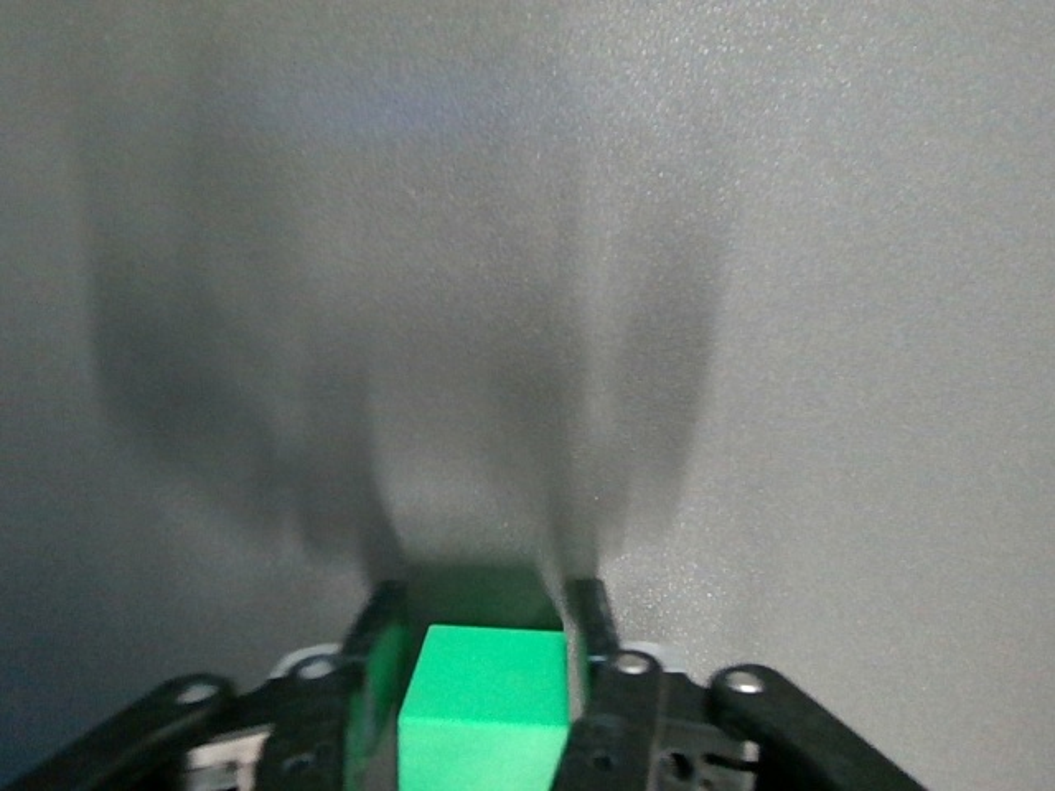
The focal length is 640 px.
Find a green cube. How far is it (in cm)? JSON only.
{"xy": [485, 707], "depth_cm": 12.3}
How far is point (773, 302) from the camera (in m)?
0.14
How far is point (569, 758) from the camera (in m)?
0.09
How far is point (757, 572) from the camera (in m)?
0.16
